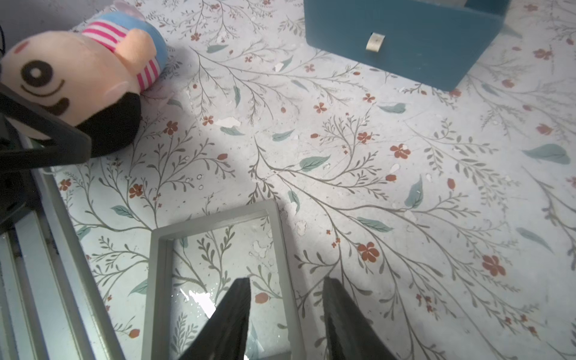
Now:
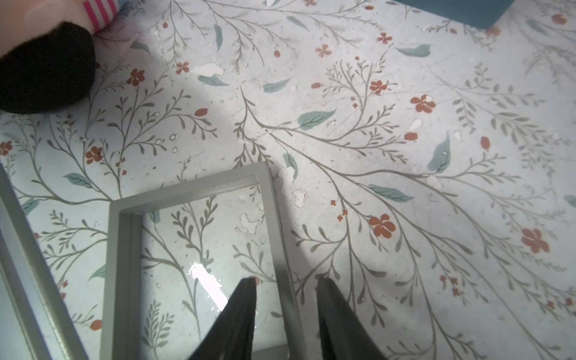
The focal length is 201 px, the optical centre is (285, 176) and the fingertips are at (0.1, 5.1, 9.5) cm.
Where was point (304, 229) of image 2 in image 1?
[305, 254]
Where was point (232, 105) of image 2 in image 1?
[247, 151]
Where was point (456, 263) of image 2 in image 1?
[429, 284]
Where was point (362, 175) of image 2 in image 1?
[352, 209]
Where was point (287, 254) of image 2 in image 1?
[291, 275]
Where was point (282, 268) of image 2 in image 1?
[286, 286]
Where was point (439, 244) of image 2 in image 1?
[415, 267]
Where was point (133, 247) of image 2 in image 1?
[166, 268]
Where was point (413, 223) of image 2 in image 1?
[394, 250]
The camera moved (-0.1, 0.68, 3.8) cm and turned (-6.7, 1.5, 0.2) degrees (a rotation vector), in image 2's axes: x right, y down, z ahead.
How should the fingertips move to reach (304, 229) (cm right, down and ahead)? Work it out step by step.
In image 1: (305, 254)
Lens distortion: small
With the camera's turn undone = (305, 254) rotated by (6.7, -1.5, -0.2) degrees = (299, 228)
Disparity in x = 299 - 304 = -5 px, too small to triangulate
Depth by eye ≈ 13.9 cm
Right of the camera ≈ 1.3 cm
Down from the camera ≈ 3.4 cm
Offset = (right, down, depth) - fingertips = (1.3, 3.4, 13.9) - (0.1, 5.1, 9.5) = (1.2, -1.7, 4.4) cm
Between the fingers? no
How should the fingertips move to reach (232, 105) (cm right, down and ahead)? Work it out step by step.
In image 1: (247, 151)
Lens distortion: small, but non-square pixels can throw off triangulation
Depth by eye ≈ 17.5 cm
Right of the camera ≈ -4.6 cm
Down from the camera ≈ -5.8 cm
Offset = (right, down, depth) - fingertips = (-4.6, -5.8, 17.5) - (0.1, 5.1, 9.5) = (-4.7, -10.9, 8.0) cm
Between the fingers? no
